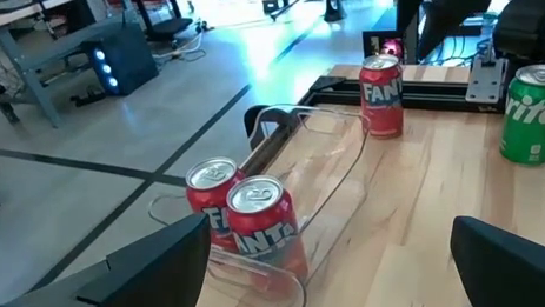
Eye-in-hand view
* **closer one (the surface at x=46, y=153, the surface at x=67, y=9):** The surface at x=46, y=153.
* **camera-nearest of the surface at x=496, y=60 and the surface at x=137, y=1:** The surface at x=496, y=60.
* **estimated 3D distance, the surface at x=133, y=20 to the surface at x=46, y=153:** 4.5 feet.
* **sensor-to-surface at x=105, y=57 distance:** 10.6 feet.
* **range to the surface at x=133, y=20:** 11.3 feet.
